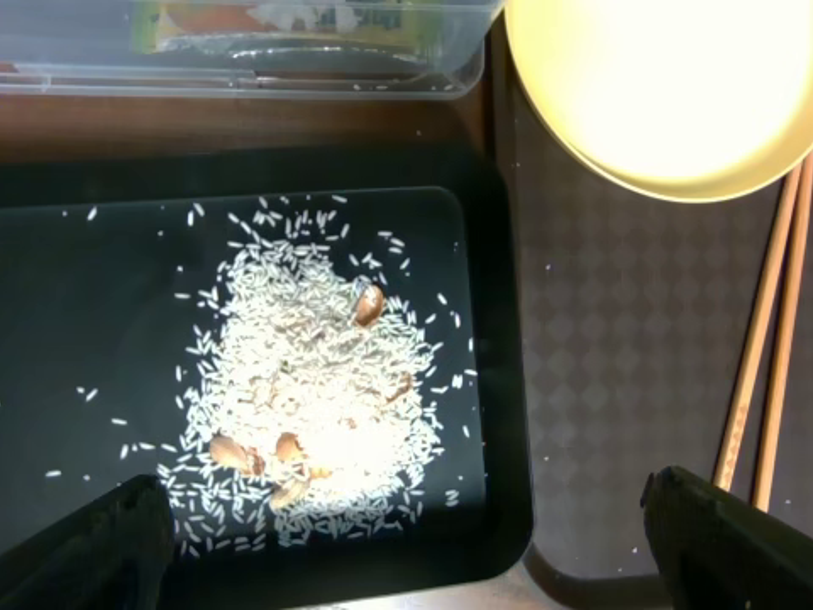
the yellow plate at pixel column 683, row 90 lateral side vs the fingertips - right
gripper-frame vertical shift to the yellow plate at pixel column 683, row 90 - 1.9 in up
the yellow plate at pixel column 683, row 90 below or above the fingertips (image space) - above
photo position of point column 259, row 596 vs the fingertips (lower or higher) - lower
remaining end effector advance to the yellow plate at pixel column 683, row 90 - 9.4 in
